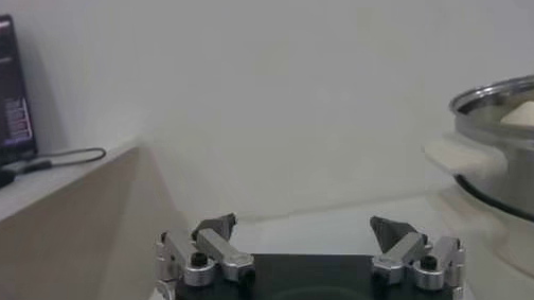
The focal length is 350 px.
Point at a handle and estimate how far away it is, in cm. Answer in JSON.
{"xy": [462, 157], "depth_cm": 29.2}
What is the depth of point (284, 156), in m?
0.65
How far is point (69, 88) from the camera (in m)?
0.64
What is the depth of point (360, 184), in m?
0.65
